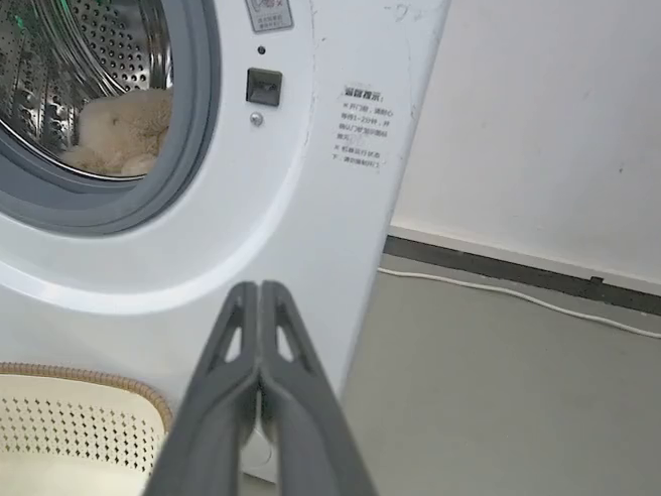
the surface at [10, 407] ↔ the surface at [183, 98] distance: 43.6 centimeters
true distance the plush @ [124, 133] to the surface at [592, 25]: 68.2 centimeters
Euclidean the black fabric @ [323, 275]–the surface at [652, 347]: black fabric not found
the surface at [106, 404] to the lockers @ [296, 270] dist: not in view
